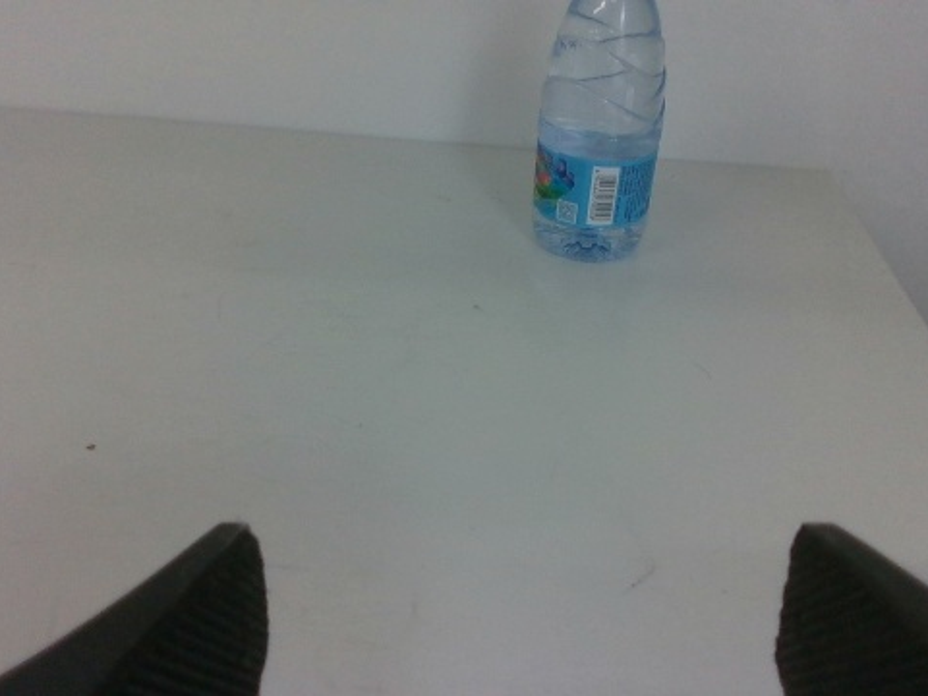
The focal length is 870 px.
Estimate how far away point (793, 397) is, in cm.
38.7
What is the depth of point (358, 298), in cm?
43.6
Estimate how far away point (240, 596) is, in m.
0.109
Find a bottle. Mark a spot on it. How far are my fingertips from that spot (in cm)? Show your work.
Where the fingertips would meet: at (524, 588), depth ≈ 11.9 cm
Bottle: at (602, 109), depth ≈ 44.0 cm
Ahead = object depth − fingertip depth = 44.0 − 11.9 = 32.1 cm
Right of the fingertips ≈ 5.9 cm
Down from the fingertips ≈ -15.4 cm
Straight-line distance = √(ahead² + right² + down²) = √(32.1² + 5.9² + (-15.4)²) = 36.1 cm
